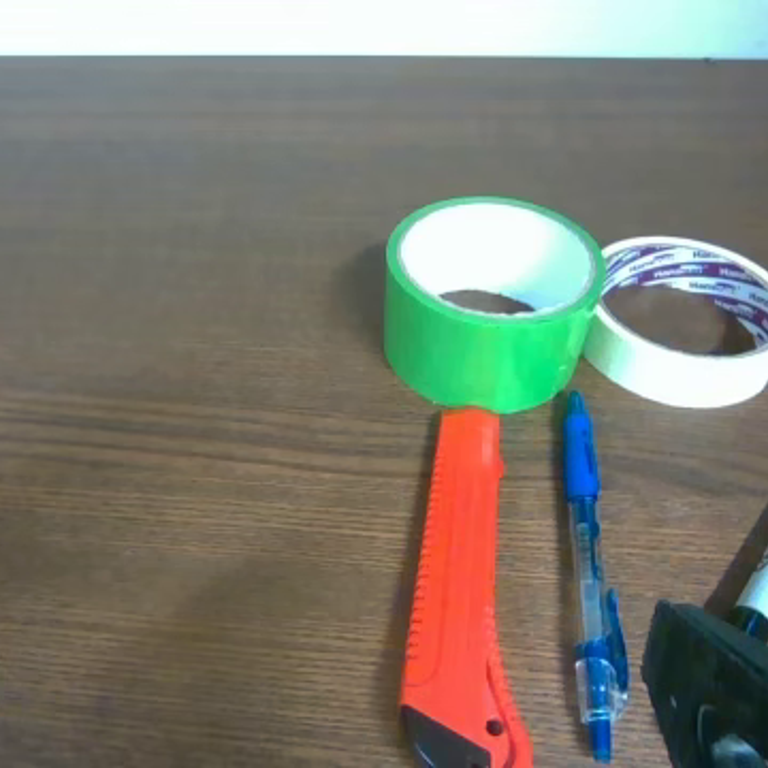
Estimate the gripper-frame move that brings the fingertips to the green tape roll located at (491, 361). right by 6.5 centimetres, then down by 3.4 centimetres, then forward by 17.9 centimetres
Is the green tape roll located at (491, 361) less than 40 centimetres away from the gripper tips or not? yes
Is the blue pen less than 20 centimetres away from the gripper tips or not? yes
